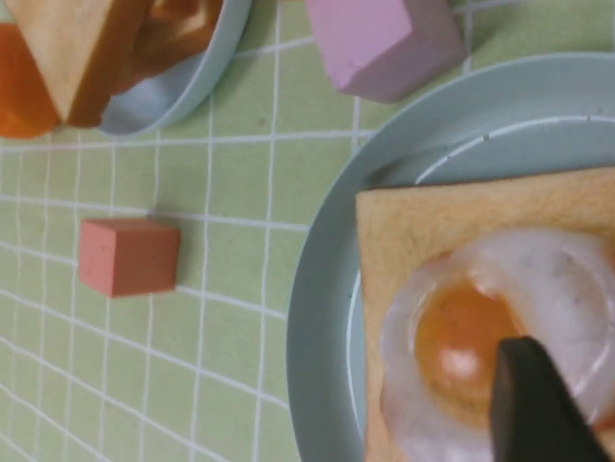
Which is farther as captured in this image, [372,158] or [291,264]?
[291,264]

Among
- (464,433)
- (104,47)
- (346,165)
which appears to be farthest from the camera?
(104,47)

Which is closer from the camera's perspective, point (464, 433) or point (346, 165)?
point (464, 433)

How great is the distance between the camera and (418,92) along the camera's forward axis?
207mm

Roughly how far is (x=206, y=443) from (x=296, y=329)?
110mm

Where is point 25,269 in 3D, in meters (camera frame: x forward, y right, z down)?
(0.466, -0.216, 0.030)

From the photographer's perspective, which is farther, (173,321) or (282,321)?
(173,321)

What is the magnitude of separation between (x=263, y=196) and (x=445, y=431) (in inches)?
5.70

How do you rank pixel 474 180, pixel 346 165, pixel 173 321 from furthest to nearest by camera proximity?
pixel 173 321, pixel 346 165, pixel 474 180

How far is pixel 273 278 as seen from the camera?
263 millimetres

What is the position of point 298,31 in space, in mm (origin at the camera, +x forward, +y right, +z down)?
(249, -3, -85)

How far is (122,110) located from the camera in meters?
0.346

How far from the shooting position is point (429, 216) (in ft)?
0.595

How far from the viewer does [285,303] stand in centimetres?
25.8

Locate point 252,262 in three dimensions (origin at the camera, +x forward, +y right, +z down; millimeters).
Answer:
(273, -25, 15)

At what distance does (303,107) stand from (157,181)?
12.0cm

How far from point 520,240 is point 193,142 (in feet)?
0.665

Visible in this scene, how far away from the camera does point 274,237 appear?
0.859 feet

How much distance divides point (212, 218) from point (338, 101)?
3.83 inches

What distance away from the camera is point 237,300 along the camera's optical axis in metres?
0.282

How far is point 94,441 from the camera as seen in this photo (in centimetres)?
38.7

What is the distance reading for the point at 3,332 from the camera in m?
0.502

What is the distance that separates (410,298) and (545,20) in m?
0.093
